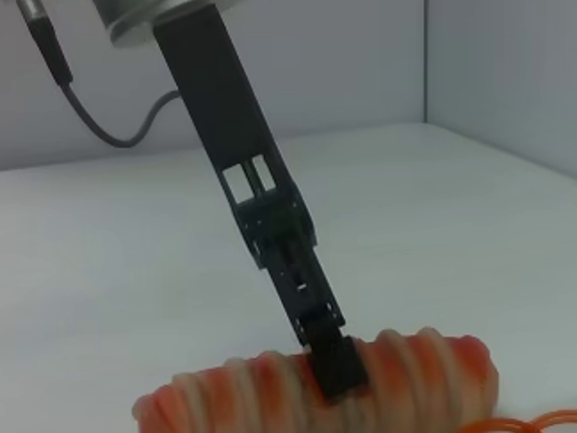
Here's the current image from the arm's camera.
Input: Give the 3D distance separating the point at (43, 410) and the point at (501, 373). A rough figure will do.
Output: 21 cm
Input: How far is the point at (481, 230) from me, looking through this camera? A rough figure will do.
Output: 71 cm
Input: Who's closer to the camera, the point at (449, 129) or the point at (501, 373)?
Output: the point at (501, 373)
